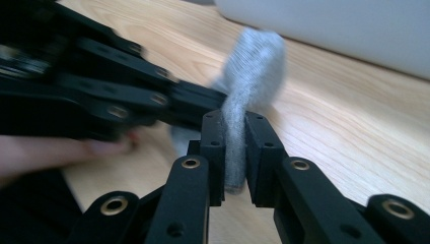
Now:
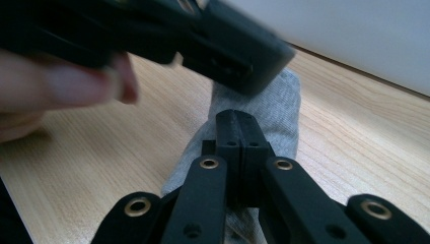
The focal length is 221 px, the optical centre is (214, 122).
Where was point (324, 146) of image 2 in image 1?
[339, 144]
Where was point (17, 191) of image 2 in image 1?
[77, 189]
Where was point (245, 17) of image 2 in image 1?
moved
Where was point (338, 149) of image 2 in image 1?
[353, 146]
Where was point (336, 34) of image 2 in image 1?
[350, 31]
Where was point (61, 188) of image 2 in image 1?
[109, 187]
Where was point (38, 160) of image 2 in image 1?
[90, 163]
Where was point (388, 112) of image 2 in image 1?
[409, 106]
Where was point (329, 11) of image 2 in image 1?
[341, 11]
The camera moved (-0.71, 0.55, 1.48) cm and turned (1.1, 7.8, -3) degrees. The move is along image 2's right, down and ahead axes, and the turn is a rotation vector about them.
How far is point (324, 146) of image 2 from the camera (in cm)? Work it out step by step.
Same point in image 1: (339, 144)
Lens distortion: small
With the camera's turn undone = (339, 144) rotated by (-1.1, -7.8, 3) degrees = (301, 152)
Disparity in x = 301 - 324 = -23 px
Pixels from centre = 301 - 214 = 87 px
Depth = (focal length * move right - pixels from centre * move ahead) / disparity = (221 * (-0.71) - 87 * 1.48) / (-23) = (-156.91 - 128.76) / (-23) = -285.67 / (-23) = 12.4 cm
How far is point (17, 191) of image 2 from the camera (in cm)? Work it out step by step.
Same point in image 1: (77, 189)
Lens distortion: small
With the camera's turn undone = (77, 189) rotated by (-1.1, -7.8, 3) degrees = (26, 192)
Disparity in x = 26 - 17 = 9 px, too small to triangulate
Estimated depth ≈ 12.2 cm
